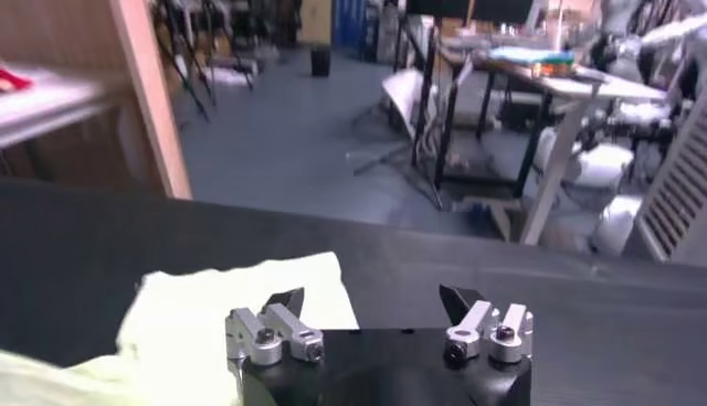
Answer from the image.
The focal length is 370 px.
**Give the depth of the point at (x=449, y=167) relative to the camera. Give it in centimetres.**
~241.7 cm

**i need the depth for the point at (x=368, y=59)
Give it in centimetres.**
~604.9 cm

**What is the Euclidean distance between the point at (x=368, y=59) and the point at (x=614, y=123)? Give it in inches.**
~213.7 in

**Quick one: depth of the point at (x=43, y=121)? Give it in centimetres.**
~73.6 cm

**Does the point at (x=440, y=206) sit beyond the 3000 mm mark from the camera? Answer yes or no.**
no

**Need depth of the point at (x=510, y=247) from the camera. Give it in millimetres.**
~387 mm

